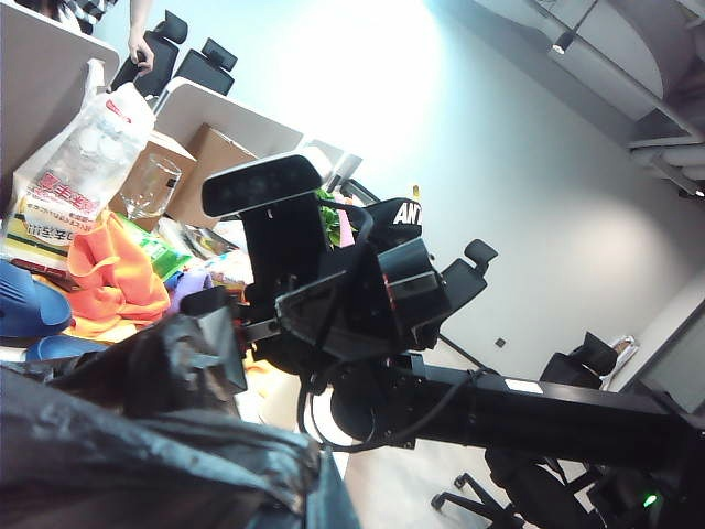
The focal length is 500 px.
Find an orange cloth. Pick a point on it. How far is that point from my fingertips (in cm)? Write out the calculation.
Where the fingertips would meet: at (313, 466), depth ≈ 9.5 cm
Orange cloth: at (108, 265), depth ≈ 74.2 cm
Ahead = object depth - fingertip depth = 74.2 - 9.5 = 64.7 cm
Right of the fingertips ≈ -36.5 cm
Down from the fingertips ≈ -3.9 cm
Distance = sqrt(ahead^2 + right^2 + down^2) = sqrt(64.7^2 + (-36.5)^2 + (-3.9)^2) = 74.4 cm
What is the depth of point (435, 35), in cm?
479.0
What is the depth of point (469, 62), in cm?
482.7
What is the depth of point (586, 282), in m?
5.179
